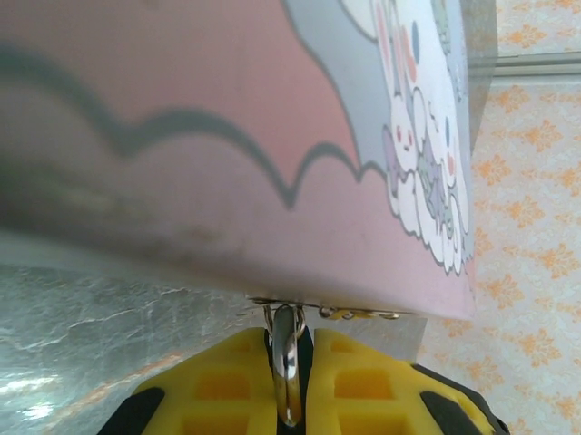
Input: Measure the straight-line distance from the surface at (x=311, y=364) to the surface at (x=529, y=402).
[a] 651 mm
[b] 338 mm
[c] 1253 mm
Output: [a] 651 mm
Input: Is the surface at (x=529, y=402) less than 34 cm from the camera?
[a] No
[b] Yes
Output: [a] No
